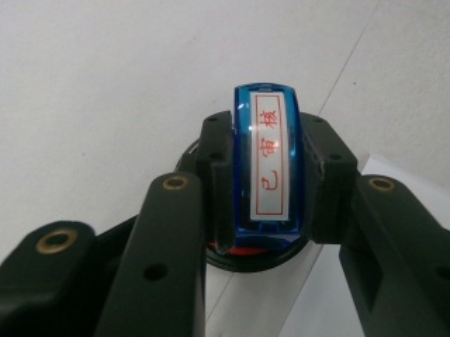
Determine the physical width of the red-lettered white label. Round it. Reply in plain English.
The red-lettered white label measures 1 cm across.
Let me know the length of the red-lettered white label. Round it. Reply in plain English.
The maximum extent of the red-lettered white label is roughly 4 cm.
